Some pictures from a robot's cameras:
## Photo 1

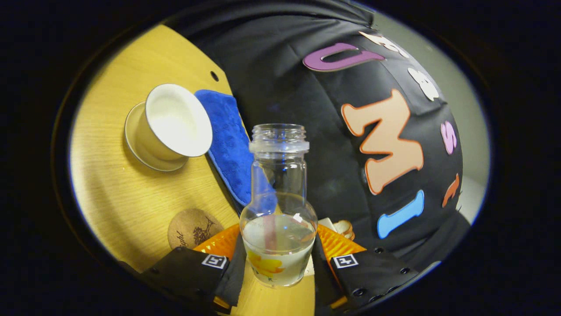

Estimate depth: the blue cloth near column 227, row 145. 274 mm
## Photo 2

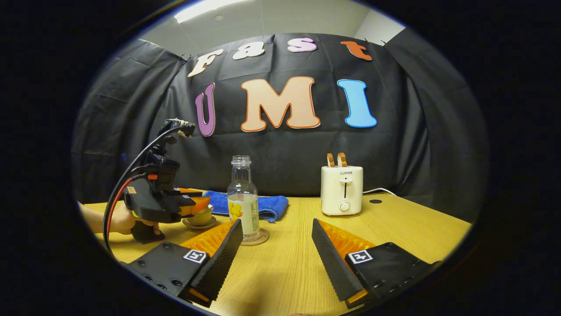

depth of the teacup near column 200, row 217 278 mm
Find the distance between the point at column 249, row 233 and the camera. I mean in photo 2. 261 mm
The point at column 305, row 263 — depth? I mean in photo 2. 181 mm
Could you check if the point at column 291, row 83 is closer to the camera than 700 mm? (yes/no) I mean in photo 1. Yes
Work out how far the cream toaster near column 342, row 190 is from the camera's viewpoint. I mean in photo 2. 376 mm
